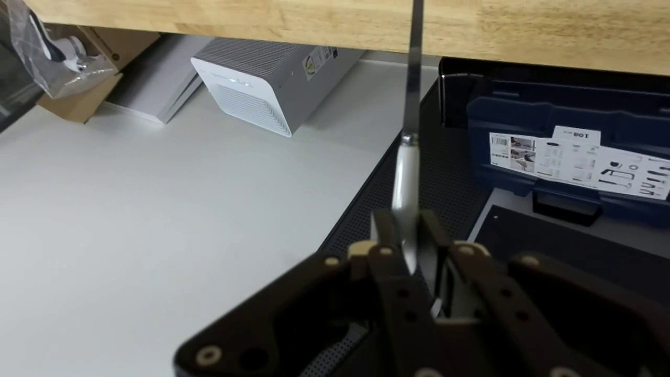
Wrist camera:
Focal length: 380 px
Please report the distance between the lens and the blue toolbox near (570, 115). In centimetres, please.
61.3 cm.
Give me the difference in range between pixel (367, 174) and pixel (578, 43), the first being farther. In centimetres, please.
77.3 cm.
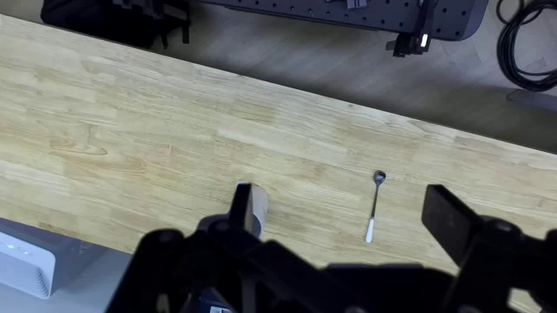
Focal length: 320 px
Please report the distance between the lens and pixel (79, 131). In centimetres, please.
73.9 cm.
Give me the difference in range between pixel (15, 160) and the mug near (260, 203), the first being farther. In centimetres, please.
13.4 cm.
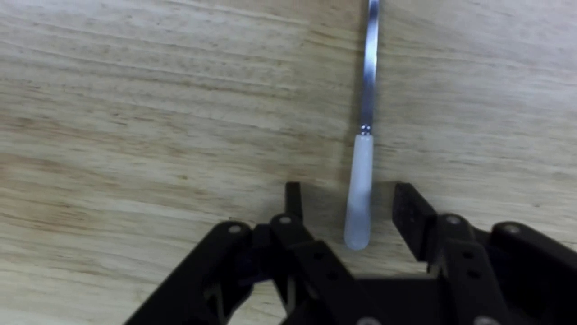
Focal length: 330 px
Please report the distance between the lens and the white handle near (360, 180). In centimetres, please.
16.2 cm.
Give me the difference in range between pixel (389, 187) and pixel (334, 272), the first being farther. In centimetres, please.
8.0 cm.
